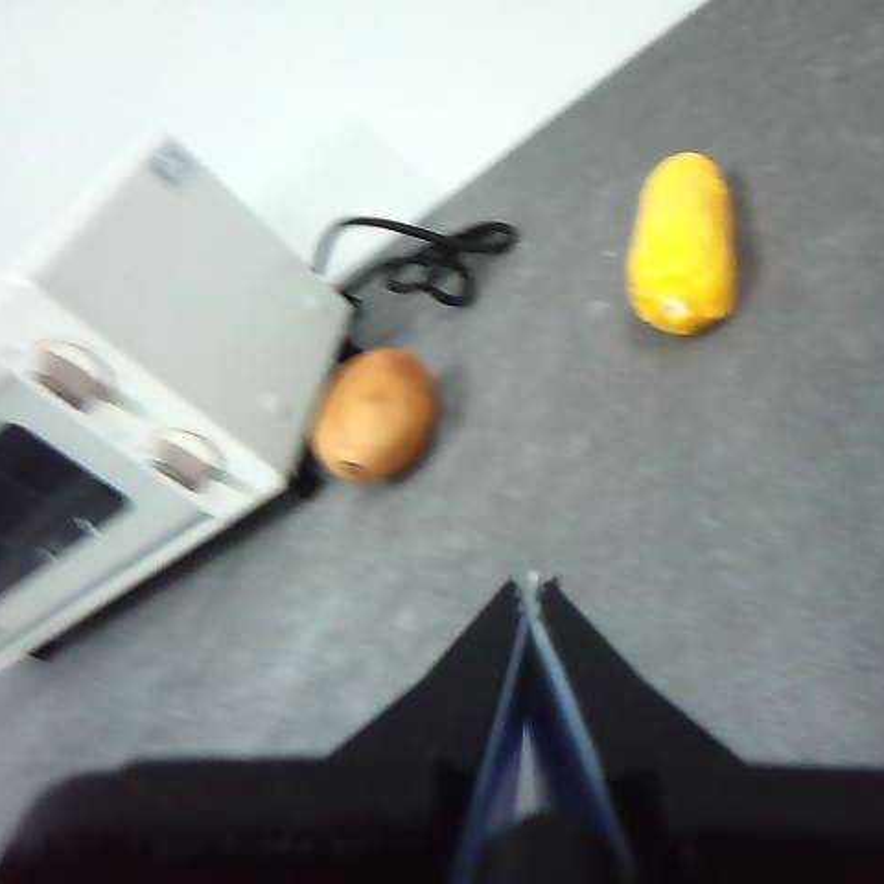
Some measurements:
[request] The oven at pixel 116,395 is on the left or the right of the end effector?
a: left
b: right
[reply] a
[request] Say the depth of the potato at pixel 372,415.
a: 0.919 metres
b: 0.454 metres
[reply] b
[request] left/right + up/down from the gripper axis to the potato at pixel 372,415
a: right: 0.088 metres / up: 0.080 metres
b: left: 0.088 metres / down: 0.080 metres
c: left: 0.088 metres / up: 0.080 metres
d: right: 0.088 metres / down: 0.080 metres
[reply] b
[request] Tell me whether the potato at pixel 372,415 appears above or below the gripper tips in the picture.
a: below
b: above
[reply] b
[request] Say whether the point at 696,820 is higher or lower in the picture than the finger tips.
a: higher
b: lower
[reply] b
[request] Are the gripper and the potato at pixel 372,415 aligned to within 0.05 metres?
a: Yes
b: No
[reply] b
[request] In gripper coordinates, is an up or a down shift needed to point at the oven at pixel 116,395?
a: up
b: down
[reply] b
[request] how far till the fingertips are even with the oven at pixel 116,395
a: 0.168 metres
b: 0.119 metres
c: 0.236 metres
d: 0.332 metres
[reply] d
